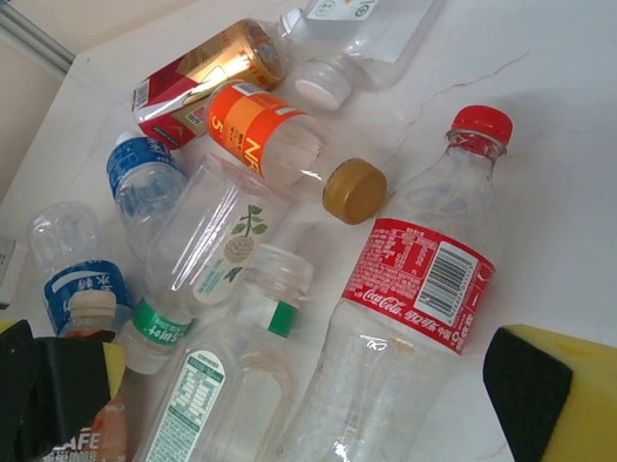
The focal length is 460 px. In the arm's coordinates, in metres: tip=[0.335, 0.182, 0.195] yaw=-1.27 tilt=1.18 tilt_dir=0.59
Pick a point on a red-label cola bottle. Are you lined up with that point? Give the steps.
Red-label cola bottle: at (419, 285)
Where the gripper would land if it went straight down: (478, 439)
Gap right in the picture ≈ 0.002 m
Gap up in the picture ≈ 0.056 m
Picture right, in the arm's axes = (cos(yaw), sin(yaw)) = (cos(-1.27), sin(-1.27)) = (0.296, -0.955)
Picture up, in the arm's axes = (-sin(yaw), cos(yaw)) = (0.955, 0.296)
Move = gap right × picture right + gap up × picture up = 0.002 × (0.296, -0.955) + 0.056 × (0.955, 0.296) = (0.054, 0.015) m
Goal = tip + move = (0.335, 0.182) + (0.054, 0.015) = (0.389, 0.197) m
Distance to move = √(0.054² + 0.015²) = 0.056 m
Lined up (within 0.02 m)? 0.056 ≥ 0.02, so no
